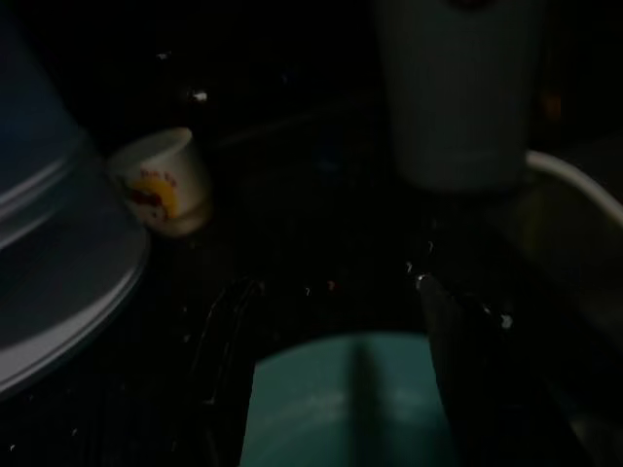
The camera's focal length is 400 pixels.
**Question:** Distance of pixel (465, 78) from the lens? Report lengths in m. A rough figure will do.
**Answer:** The camera is 0.27 m from pixel (465, 78).

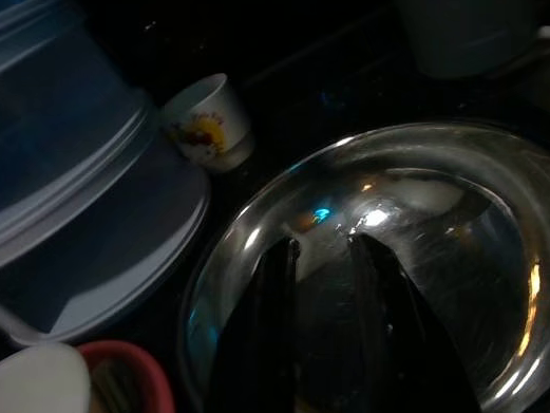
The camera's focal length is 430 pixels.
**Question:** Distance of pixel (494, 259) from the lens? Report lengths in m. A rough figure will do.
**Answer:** The camera is 0.17 m from pixel (494, 259).

